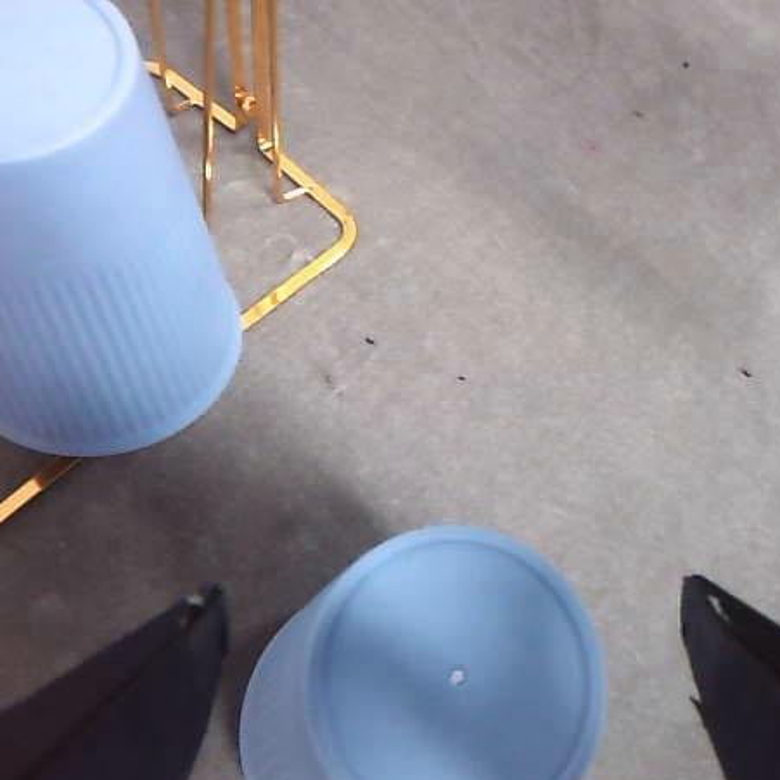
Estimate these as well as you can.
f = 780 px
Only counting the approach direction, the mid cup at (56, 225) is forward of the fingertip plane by 0.06 m.
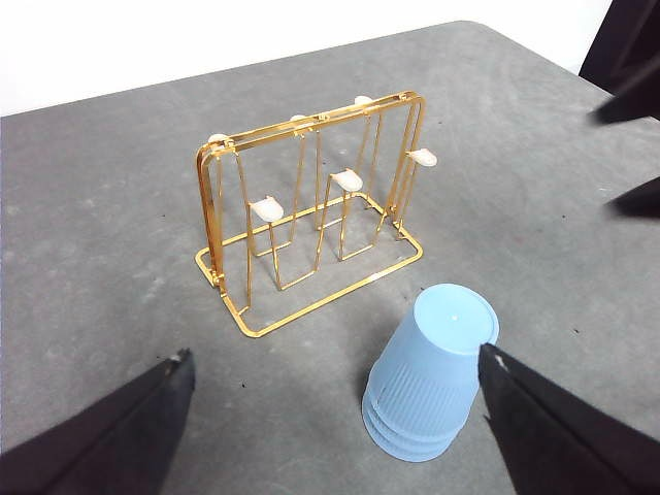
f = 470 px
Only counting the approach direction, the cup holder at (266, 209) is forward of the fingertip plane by 0.24 m.
